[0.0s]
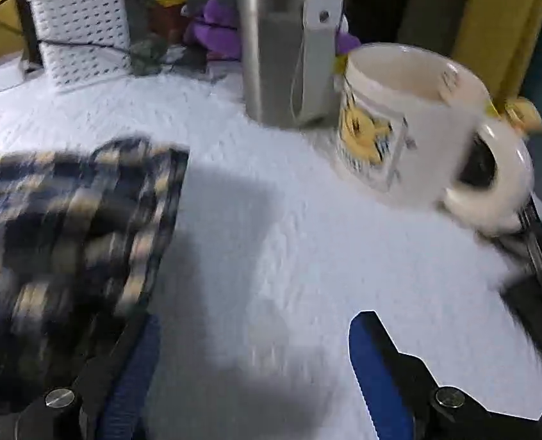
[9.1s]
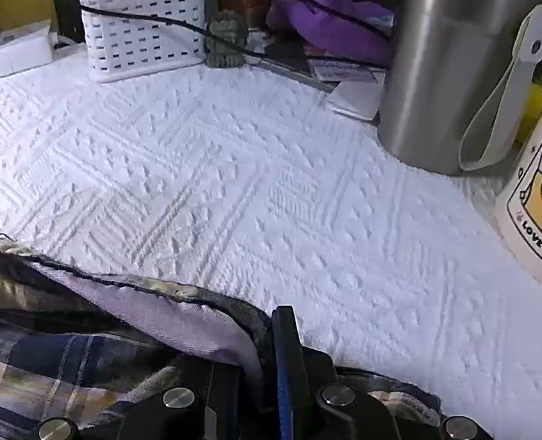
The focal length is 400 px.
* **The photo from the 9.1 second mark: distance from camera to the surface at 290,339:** 98 millimetres
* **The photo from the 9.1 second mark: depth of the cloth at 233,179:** 211 millimetres
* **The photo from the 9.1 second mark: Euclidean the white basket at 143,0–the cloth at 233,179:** 157 millimetres
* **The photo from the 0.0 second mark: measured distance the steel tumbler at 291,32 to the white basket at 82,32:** 225 millimetres
